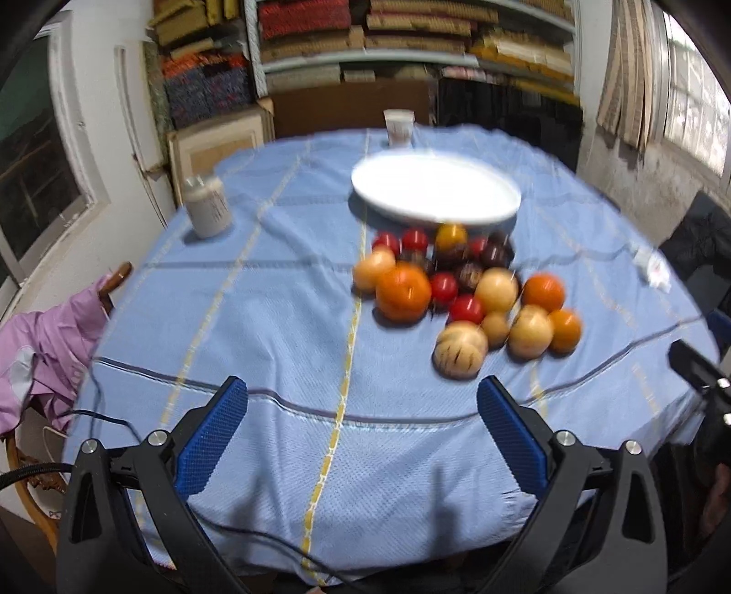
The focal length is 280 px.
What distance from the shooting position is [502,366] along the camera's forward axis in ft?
0.680

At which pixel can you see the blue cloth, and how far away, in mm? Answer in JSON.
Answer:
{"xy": [274, 329], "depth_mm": 248}

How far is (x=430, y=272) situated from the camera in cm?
27.1

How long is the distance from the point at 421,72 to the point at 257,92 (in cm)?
89.8

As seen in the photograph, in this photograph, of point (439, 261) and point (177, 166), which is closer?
point (439, 261)

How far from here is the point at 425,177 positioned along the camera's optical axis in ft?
1.484

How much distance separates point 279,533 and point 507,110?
69.69 inches

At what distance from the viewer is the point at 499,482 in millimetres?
136

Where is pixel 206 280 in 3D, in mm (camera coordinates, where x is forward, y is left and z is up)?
(306, 189, 26)

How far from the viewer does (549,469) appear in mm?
53

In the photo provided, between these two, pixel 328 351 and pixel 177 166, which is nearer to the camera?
pixel 328 351

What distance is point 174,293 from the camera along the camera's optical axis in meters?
0.292

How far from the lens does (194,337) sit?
0.805 feet

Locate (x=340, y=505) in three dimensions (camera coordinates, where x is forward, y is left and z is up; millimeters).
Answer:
(139, 13, -125)

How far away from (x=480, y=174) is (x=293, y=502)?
521 mm

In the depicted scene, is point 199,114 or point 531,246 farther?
point 199,114

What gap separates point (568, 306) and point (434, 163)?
0.356 metres

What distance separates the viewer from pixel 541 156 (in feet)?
1.887
